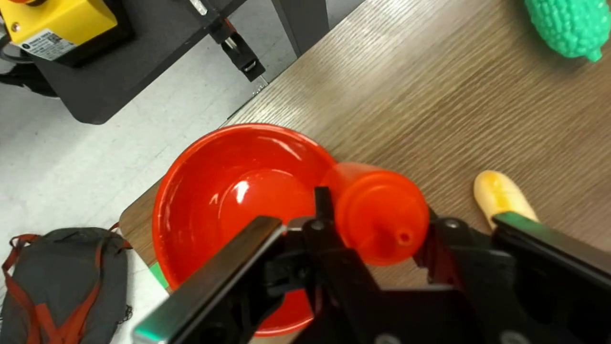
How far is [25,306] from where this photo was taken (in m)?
1.00

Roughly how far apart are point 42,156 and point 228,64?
674 mm

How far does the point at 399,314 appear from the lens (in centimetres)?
7.9

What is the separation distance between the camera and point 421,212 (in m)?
0.14

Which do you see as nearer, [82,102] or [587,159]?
[587,159]

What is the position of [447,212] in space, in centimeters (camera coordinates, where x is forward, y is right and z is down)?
(29.6, 11.9, 3.3)

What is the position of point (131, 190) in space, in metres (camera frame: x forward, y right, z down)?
(1.088, -0.545, 0.054)

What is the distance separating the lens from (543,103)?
286 millimetres

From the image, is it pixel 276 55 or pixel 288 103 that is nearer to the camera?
pixel 288 103

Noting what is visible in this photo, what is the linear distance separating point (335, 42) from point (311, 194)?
13.5cm

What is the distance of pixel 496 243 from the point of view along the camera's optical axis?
12.3 cm

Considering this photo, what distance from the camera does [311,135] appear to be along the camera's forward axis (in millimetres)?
311

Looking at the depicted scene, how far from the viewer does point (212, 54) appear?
105.6 centimetres

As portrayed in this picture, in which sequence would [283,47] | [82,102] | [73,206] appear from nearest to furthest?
[82,102], [283,47], [73,206]

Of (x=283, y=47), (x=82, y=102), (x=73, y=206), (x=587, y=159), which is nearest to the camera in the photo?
(x=587, y=159)

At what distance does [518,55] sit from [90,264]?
1.15m

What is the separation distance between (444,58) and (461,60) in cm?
1.4

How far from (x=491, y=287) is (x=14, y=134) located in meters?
1.45

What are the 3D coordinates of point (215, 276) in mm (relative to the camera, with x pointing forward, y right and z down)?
(97, -25, 29)

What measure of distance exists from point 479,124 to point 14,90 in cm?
138.8

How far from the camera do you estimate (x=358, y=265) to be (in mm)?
96

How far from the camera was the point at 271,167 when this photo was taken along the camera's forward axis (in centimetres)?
31.0
